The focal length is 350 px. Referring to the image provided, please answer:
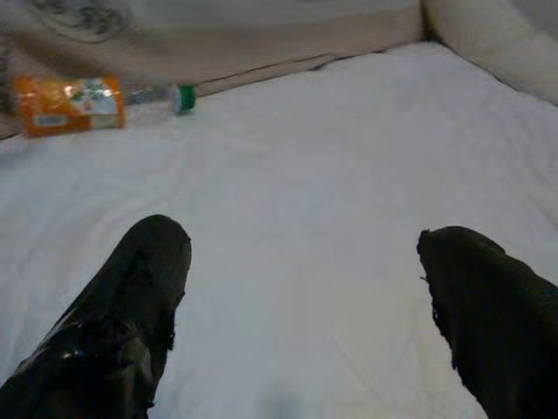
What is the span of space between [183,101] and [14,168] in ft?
0.605

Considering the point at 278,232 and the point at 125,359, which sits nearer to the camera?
the point at 125,359

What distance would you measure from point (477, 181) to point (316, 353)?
38.6 centimetres

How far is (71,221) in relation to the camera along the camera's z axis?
29.5 centimetres

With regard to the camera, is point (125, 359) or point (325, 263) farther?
point (325, 263)

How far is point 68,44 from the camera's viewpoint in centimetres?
37.1

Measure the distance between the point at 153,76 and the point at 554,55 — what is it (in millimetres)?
952

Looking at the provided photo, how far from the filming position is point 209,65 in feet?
1.639

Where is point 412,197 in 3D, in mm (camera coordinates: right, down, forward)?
(171, -14, 445)

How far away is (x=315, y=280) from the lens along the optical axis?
1.042 feet

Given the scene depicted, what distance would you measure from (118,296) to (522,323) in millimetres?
75

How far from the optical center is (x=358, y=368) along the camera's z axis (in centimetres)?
27.1

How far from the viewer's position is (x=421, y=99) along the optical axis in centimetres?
66.6

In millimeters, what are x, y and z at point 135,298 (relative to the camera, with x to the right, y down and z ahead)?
(-28, 18, 71)

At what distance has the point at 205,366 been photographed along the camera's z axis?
0.245 meters

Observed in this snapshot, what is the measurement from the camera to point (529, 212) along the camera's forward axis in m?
0.493

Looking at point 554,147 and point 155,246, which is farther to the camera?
point 554,147
